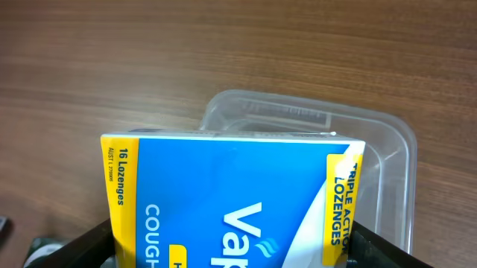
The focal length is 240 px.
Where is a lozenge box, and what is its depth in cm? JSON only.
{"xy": [235, 200], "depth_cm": 7.3}
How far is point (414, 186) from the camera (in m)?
0.219
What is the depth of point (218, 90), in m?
0.294
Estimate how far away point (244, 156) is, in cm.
7.2
